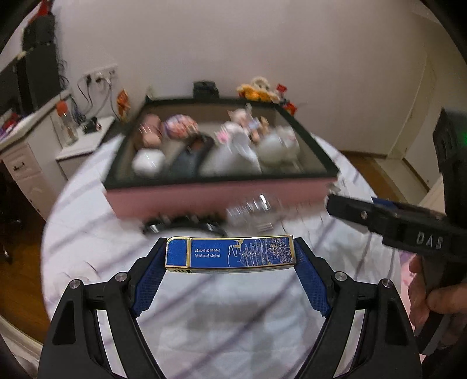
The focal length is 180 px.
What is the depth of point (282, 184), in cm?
19.4
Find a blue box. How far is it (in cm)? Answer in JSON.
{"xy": [230, 253], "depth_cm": 10.1}
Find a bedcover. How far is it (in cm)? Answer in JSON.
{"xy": [234, 326], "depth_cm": 12.5}
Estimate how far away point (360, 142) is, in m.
1.699
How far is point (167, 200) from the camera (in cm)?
17.8
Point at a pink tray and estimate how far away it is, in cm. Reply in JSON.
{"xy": [222, 198], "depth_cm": 19.0}
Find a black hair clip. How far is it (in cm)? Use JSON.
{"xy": [180, 226], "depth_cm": 18.4}
